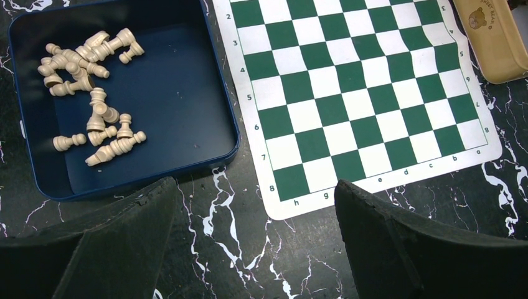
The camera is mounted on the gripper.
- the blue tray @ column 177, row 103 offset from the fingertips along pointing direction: 0.164m
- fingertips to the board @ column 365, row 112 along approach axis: 0.176m
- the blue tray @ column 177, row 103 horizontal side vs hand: left
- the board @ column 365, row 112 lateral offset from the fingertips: right: 0.138m
